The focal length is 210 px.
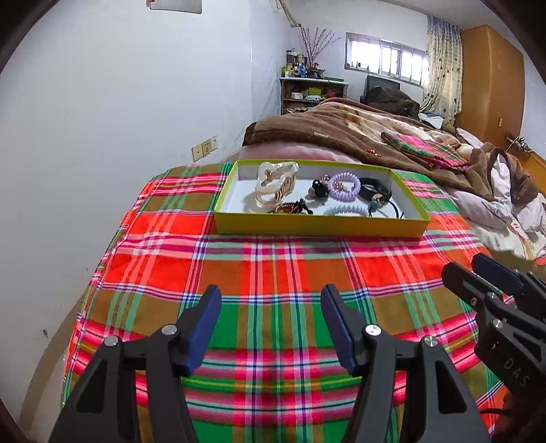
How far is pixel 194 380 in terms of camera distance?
0.419ft

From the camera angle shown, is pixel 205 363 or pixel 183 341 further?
pixel 205 363

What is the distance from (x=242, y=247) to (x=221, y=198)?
7.4 centimetres

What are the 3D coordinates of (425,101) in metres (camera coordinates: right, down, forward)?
(1.853, -1.593, 1.587)

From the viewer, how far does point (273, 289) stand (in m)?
0.193

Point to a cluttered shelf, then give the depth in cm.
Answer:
[312, 93], 197.3 cm

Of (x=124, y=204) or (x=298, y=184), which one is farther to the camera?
(x=124, y=204)

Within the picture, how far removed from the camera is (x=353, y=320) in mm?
82

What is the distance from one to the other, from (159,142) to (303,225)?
963 millimetres

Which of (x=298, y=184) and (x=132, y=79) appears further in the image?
(x=132, y=79)

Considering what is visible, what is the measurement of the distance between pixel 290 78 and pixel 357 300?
7.933 ft

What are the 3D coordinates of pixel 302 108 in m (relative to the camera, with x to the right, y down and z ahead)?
(0.374, -1.440, 2.066)

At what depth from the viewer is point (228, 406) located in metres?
0.114

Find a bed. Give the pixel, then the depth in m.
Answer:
(341, 136), 0.555 m

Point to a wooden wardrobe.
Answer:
(492, 78)

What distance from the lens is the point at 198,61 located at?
0.844 meters

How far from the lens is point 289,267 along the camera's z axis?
21.2 cm

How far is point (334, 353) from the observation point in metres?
0.144

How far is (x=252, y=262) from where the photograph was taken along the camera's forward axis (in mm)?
217

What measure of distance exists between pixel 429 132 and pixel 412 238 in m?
1.643
